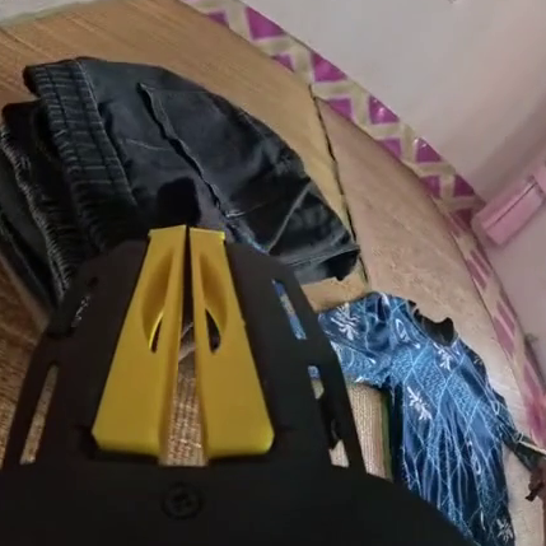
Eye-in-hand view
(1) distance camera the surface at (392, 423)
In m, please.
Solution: 0.58 m
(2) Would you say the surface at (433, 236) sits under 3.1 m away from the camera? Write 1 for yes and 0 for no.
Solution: 1
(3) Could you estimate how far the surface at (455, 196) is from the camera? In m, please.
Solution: 2.29 m
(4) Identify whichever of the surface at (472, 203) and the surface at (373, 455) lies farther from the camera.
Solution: the surface at (472, 203)
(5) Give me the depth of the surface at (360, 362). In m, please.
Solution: 0.59 m
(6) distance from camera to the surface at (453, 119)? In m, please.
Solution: 1.91 m
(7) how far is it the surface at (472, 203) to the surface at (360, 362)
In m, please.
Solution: 2.22 m
